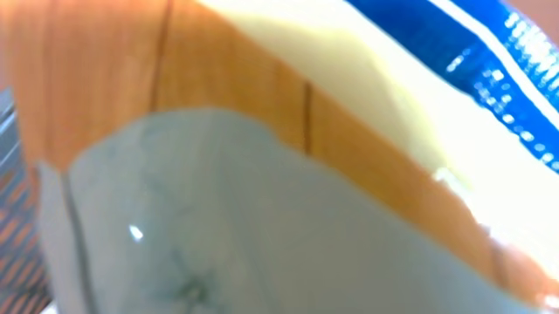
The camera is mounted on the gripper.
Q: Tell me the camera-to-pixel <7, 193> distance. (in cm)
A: 27.1 centimeters
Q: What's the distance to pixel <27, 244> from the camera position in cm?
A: 31.8 centimeters
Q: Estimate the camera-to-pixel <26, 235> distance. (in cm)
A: 31.3 centimeters
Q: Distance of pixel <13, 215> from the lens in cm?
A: 28.7 centimeters
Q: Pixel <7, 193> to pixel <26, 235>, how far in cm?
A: 7.1 centimeters
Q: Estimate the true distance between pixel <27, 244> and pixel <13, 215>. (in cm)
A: 5.3 centimeters
